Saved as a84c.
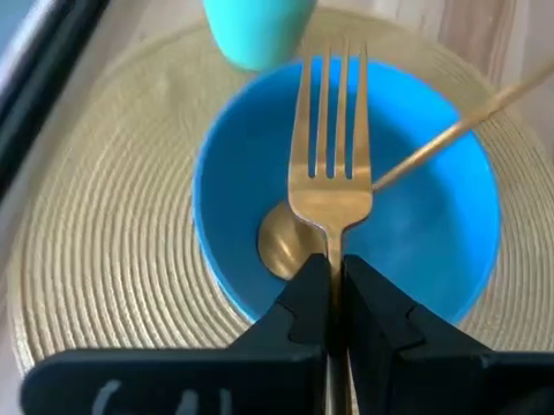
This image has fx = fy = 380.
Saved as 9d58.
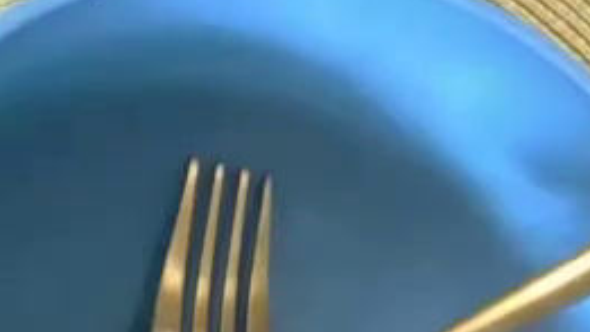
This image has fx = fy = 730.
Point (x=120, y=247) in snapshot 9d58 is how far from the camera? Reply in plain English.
Somewhere near 15.3 cm.
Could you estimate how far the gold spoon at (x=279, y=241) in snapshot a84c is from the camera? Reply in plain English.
22.5 cm.
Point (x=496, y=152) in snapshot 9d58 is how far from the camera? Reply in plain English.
That's 14.6 cm.
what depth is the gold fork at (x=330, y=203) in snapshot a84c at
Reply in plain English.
11.8 cm.
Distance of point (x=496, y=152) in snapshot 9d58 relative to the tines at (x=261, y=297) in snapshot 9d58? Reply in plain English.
approx 5.6 cm
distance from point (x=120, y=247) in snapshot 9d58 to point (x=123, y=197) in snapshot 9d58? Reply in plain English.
~1.1 cm
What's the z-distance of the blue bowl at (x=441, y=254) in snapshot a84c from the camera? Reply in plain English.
It's 20.4 cm away.
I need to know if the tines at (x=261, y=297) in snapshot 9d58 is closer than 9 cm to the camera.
No.
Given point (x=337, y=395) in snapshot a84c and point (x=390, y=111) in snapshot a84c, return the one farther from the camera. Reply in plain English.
Point (x=390, y=111) in snapshot a84c lies farther out.
